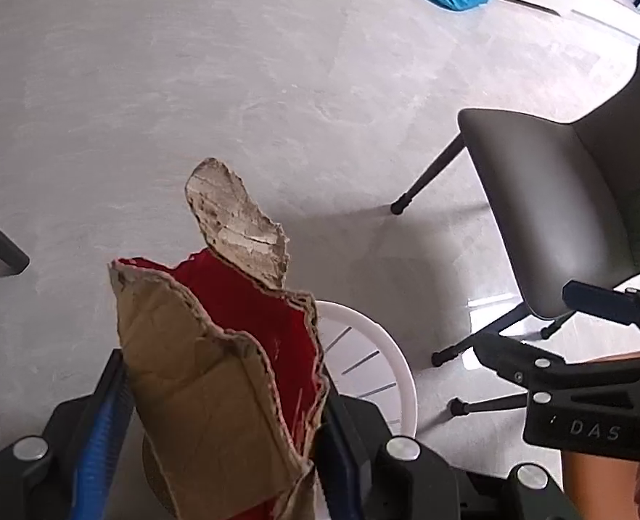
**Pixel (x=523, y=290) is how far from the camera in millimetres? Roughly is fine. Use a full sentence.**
Pixel (x=523, y=290) has a depth from the camera of 760 mm.

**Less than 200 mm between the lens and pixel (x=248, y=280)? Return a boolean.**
true

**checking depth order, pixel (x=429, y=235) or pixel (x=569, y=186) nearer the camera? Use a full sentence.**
Of pixel (x=429, y=235) and pixel (x=569, y=186), the camera is closer to pixel (x=569, y=186).

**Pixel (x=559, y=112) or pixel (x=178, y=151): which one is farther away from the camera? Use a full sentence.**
Of pixel (x=559, y=112) and pixel (x=178, y=151), the one with the larger depth is pixel (x=559, y=112).

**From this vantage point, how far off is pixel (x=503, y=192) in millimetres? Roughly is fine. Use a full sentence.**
Pixel (x=503, y=192) sits 796 mm from the camera.

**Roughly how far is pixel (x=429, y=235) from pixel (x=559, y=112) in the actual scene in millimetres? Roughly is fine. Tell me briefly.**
Straight-line distance, pixel (x=429, y=235) to pixel (x=559, y=112): 1120 mm.

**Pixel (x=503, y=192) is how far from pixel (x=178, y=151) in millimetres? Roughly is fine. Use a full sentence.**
As the crow flies, pixel (x=178, y=151) to pixel (x=503, y=192) is 826 mm.

